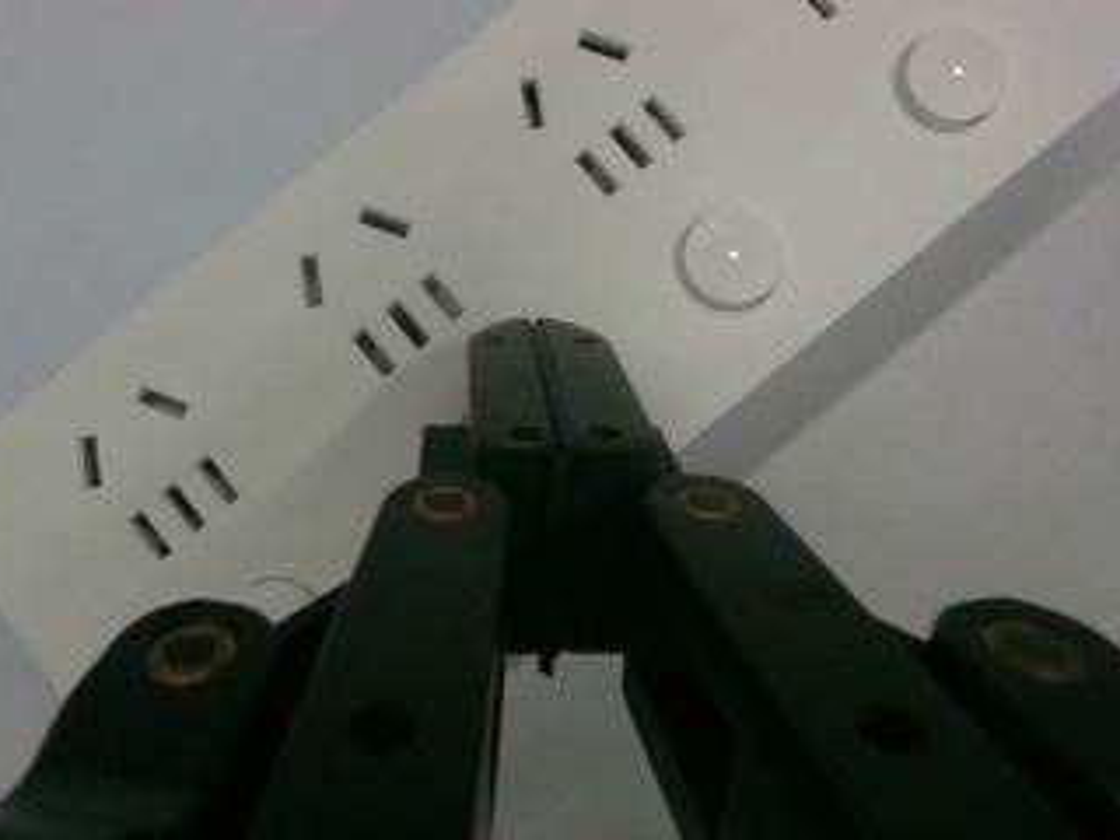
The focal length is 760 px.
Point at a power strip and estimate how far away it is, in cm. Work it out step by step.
Location: (663, 169)
Edges: (422, 85), (698, 428)
Size in the image = √((698 − 422)² + (428 − 85)²) = 440 px
Actual size ≈ 6.5 cm
Depth = focal length × actual size ÷ size in the image = 760 × 6.5 ÷ 440 = 11.2 cm
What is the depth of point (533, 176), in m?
0.112
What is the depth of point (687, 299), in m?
0.110
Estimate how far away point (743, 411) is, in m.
0.140
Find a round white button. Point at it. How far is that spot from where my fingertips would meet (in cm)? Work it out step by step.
Where the fingertips would meet: at (509, 387), depth ≈ 10.8 cm
Round white button: at (953, 68), depth ≈ 10.9 cm
Forward = object depth − fingertip depth = 10.9 − 10.8 = 0.1 cm
Right of the fingertips ≈ 6.5 cm
Down from the fingertips ≈ -4.7 cm
Distance = √(forward² + right² + down²) = √(0.1² + 6.5² + (-4.7)²) = 8.0 cm
